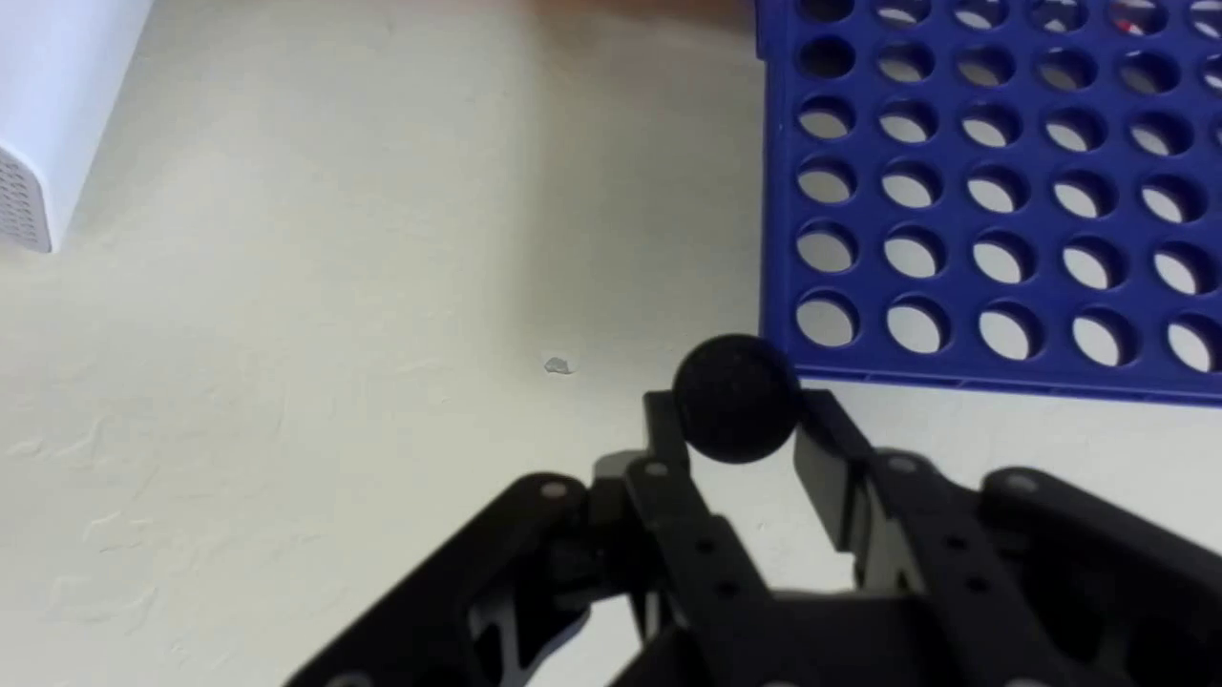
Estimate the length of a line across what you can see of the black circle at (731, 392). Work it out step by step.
Real size ≈ 3.1 cm
Edges: (703, 342), (766, 456)
Apparent size = √((766 - 703)² + (456 - 342)²) = 130 px
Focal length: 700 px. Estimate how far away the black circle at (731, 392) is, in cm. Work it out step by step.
Distance from the camera = focal length · real size / apparent size = 700 · 3.1 / 130 = 16.7 cm
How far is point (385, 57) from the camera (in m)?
0.392
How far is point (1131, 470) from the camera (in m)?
0.405
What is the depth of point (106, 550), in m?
0.294
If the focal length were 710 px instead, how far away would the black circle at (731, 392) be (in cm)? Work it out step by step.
Distance from the camera = focal length · real size / apparent size = 710 · 3.1 / 130 = 16.9 cm
